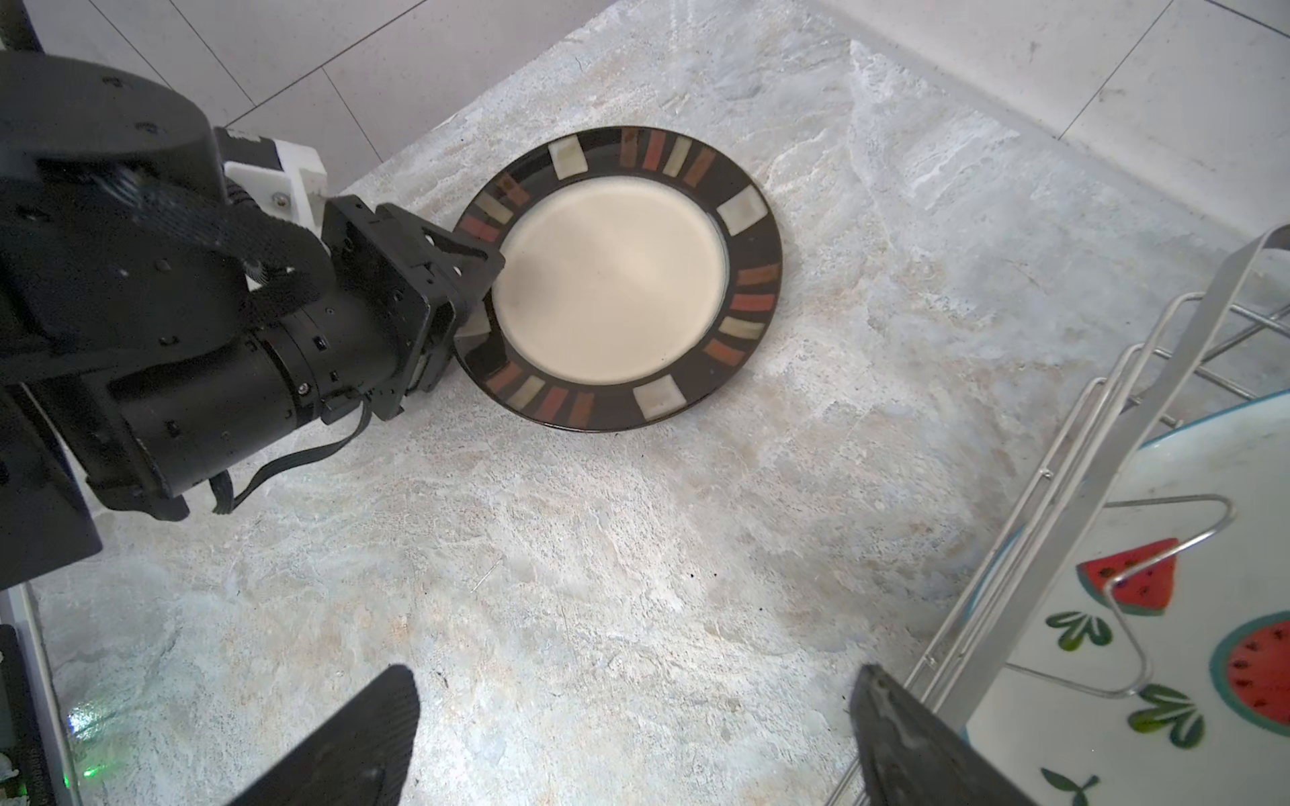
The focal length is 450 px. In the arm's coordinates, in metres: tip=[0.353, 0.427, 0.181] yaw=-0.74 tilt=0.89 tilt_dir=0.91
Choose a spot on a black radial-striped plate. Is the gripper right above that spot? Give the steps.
Black radial-striped plate: at (656, 155)
Going straight down, the gripper lands at: (647, 665)
Gap right in the picture ≈ 0.017 m
Gap up in the picture ≈ 0.308 m
Picture right, in the arm's axes = (cos(yaw), sin(yaw)) = (cos(-0.74), sin(-0.74)) = (0.738, -0.674)
Picture up, in the arm's axes = (-sin(yaw), cos(yaw)) = (0.674, 0.738)
Move = gap right · picture right + gap up · picture up = 0.017 · (0.738, -0.674) + 0.308 · (0.674, 0.738) = (0.220, 0.216) m
Target = tip + move = (0.353, 0.427) + (0.220, 0.216) = (0.573, 0.643) m
Length of the move = √(0.220² + 0.216²) = 0.308 m
Lined up (within 0.02 m)? 0.308 ≥ 0.02, so no
